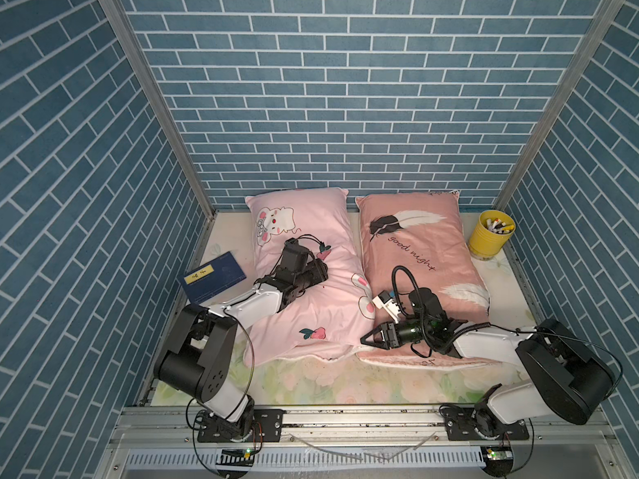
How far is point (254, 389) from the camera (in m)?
0.809
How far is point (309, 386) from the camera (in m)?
0.814
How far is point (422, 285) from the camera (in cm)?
90.6
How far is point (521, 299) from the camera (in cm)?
99.9
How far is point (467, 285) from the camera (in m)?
0.915
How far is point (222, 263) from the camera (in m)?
1.058
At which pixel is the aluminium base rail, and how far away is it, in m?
(442, 439), 0.745 m
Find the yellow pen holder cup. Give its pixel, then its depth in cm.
(491, 231), 99.4 cm
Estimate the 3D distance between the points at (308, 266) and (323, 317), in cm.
14.5
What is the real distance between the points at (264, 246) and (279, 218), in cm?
11.3
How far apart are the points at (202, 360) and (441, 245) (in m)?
0.818
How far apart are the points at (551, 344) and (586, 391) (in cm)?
8.5
